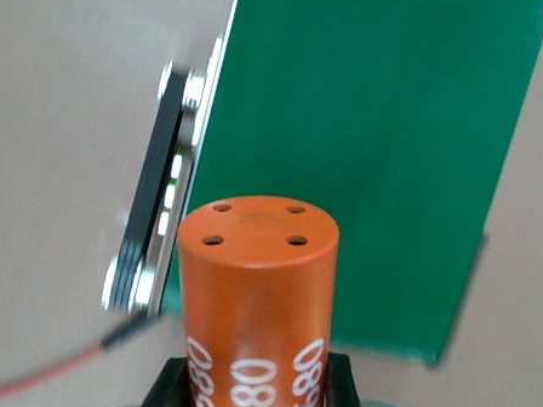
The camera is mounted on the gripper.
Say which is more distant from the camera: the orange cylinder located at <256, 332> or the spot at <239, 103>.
the spot at <239, 103>

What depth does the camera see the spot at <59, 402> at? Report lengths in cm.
30.3 centimeters

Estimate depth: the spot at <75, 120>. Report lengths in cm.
27.8 centimeters

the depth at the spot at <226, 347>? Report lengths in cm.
12.1 centimeters

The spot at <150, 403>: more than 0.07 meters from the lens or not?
yes

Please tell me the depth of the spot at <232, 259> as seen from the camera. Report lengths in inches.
4.4 inches

